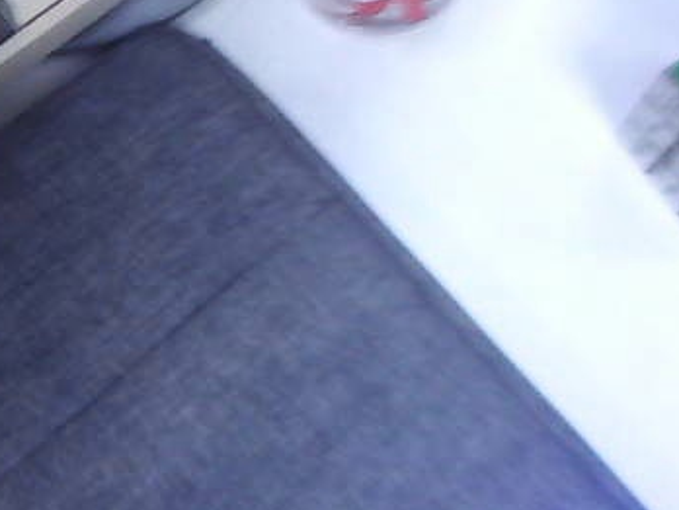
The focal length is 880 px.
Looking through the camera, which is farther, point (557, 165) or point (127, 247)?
point (557, 165)

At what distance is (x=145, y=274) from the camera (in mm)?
296

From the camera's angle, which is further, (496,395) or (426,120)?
(426,120)

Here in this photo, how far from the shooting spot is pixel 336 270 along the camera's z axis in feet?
0.975

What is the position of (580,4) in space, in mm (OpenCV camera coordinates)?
(94, -98, 343)

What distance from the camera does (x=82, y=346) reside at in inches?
11.44

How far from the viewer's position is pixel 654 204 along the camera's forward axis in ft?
1.063

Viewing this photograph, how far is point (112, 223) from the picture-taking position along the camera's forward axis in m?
0.300

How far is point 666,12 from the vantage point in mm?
342

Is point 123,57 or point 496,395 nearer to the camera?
point 496,395

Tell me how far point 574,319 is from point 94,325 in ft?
0.540

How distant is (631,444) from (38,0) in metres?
0.254

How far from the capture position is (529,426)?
286mm

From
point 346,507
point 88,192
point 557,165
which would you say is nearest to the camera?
point 346,507

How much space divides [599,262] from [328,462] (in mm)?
121

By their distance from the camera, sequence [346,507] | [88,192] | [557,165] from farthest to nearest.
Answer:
[557,165] → [88,192] → [346,507]

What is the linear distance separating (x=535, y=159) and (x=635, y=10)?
7.4cm

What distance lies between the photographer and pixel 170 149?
306 mm

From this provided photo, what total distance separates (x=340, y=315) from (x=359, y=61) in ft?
0.346

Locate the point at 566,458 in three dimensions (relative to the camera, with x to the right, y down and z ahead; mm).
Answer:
(72, 64, 285)

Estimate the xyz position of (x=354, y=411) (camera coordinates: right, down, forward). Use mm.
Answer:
(5, 50, 286)

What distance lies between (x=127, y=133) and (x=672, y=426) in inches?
8.33

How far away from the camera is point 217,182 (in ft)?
0.997
